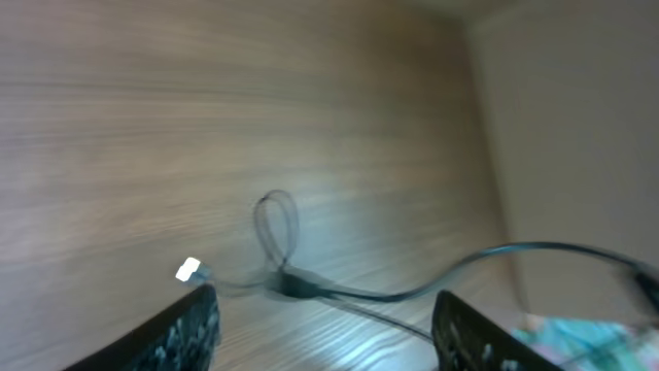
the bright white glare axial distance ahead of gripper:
22cm
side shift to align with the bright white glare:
left by 15cm
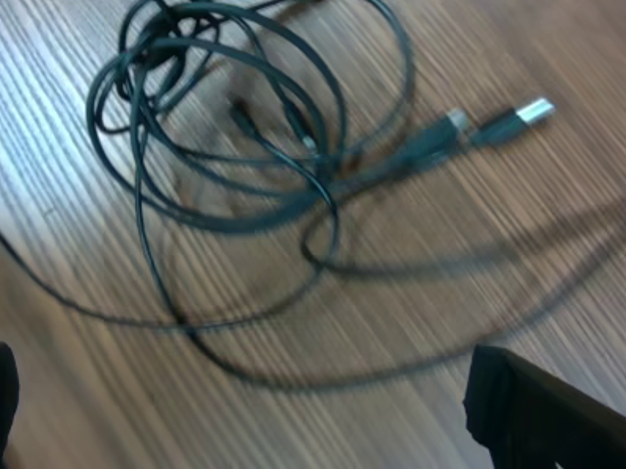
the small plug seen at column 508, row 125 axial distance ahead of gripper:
15cm
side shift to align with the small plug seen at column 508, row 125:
right by 12cm
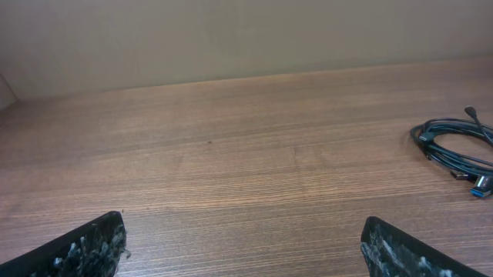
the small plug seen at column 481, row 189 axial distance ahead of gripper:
15cm
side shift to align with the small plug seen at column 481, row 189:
right by 26cm
